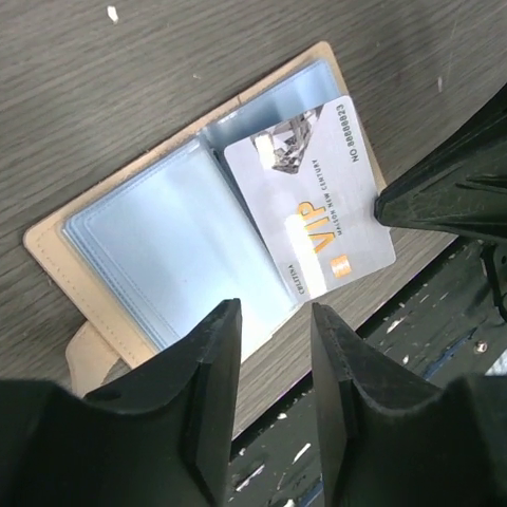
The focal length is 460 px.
Can you see if the card holder at 151,227 is left of the fingertips? (yes/no)
yes
Give the along-axis distance from the fingertip plane to the card holder at 151,227. Measure in mm. No need to be exact.
around 41 millimetres
